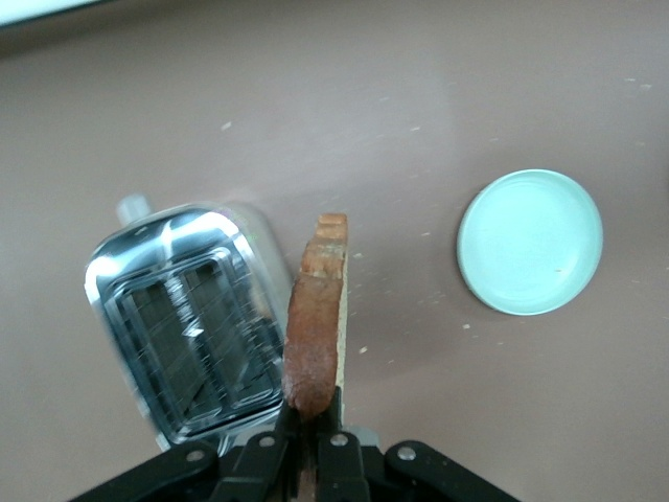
1. Depth to point [229, 309], please.
About 38.0 cm.
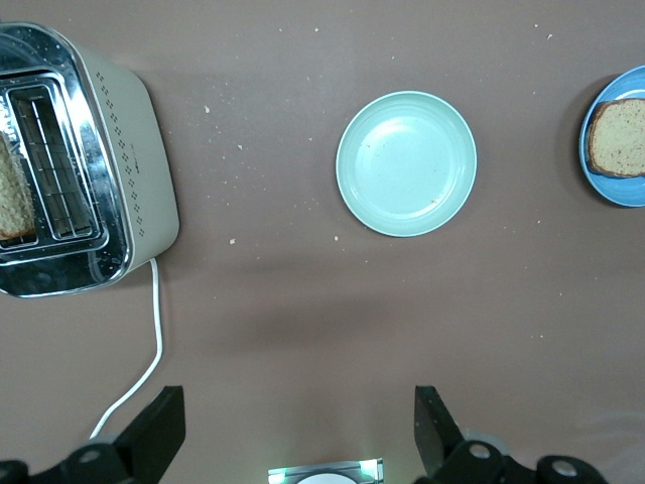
2. Depth to point [186, 447], please.
About 63.6 cm.
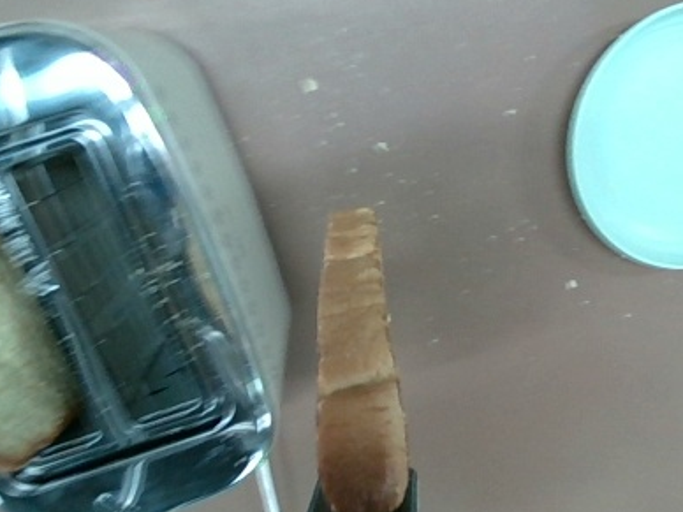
3. Depth to point [492, 261], please.
About 52.0 cm.
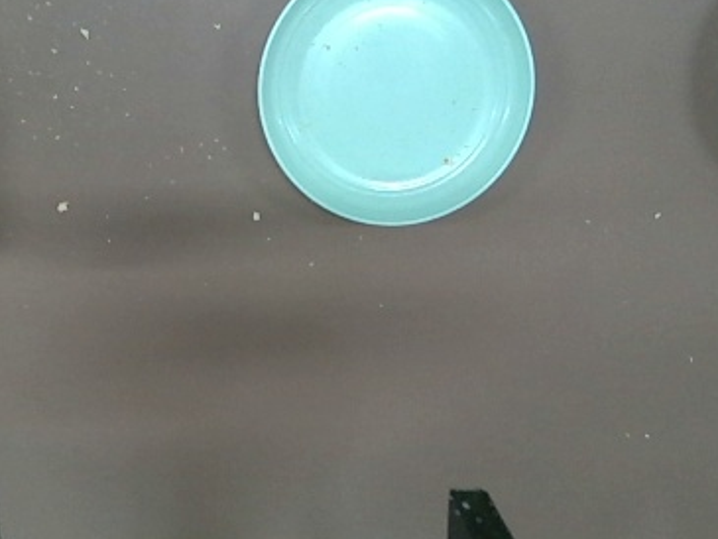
4. Depth to point [26, 268], please.
About 58.4 cm.
